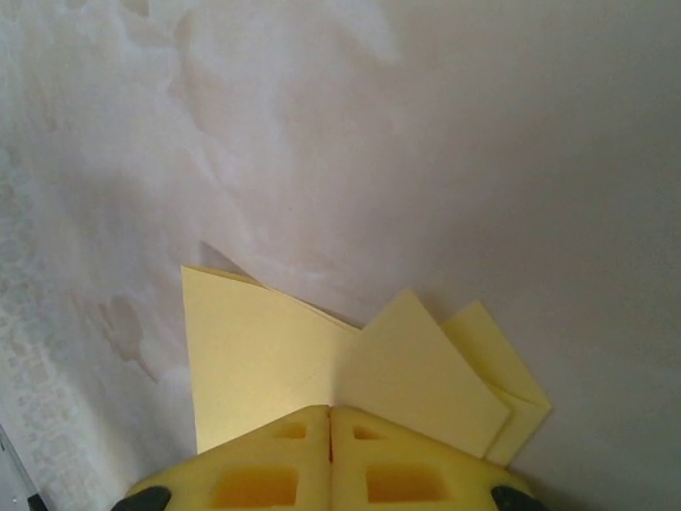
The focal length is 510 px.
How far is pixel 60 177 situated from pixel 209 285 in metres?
0.106

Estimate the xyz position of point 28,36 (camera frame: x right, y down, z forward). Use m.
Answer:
(-0.108, -0.076, 0.169)

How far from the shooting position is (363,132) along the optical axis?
2.85 inches

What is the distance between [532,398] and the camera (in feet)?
0.211

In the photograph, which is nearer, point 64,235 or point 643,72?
point 643,72

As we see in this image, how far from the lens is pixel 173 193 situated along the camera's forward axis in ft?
0.393

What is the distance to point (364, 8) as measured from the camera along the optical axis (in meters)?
0.067

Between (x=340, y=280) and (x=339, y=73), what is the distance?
0.108ft

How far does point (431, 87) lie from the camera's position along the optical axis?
0.063 meters

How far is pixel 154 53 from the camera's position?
0.359ft

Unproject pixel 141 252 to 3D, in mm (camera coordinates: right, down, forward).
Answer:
(-57, -1, 144)

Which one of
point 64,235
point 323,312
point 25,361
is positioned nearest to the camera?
point 323,312

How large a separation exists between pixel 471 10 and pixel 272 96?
39 millimetres

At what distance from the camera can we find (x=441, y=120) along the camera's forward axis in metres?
0.063

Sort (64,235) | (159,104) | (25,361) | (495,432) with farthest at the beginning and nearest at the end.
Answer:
1. (25,361)
2. (64,235)
3. (159,104)
4. (495,432)

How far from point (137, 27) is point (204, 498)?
0.100 meters

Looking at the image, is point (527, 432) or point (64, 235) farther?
point (64, 235)

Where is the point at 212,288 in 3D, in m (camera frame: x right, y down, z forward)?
(-0.029, 0.007, 0.115)

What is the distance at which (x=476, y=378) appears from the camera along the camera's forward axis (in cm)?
6.9

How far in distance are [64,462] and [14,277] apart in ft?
0.432

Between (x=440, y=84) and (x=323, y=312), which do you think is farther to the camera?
(x=323, y=312)

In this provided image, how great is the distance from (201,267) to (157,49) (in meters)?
0.050

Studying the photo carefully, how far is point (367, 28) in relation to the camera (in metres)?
0.067
